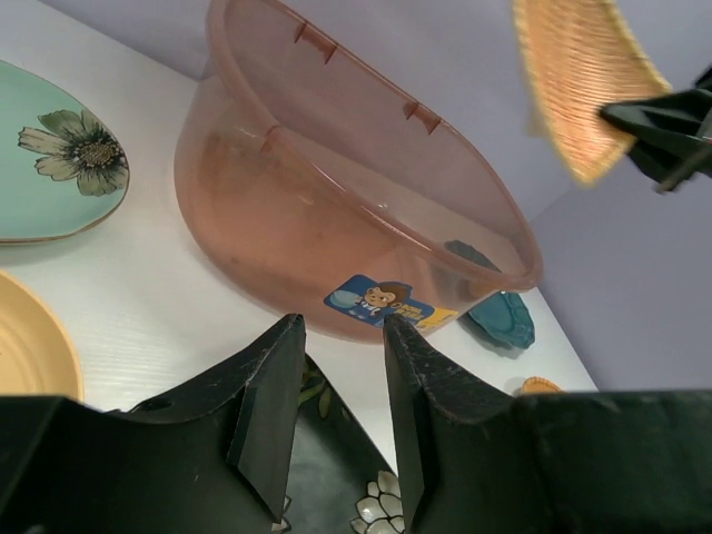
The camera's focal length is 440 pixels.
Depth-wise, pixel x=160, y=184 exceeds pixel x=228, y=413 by 34.4 cm.
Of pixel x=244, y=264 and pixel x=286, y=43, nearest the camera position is pixel x=244, y=264.
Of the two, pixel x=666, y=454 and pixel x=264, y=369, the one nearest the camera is pixel x=666, y=454.
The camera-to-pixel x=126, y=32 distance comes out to 51.7 cm.
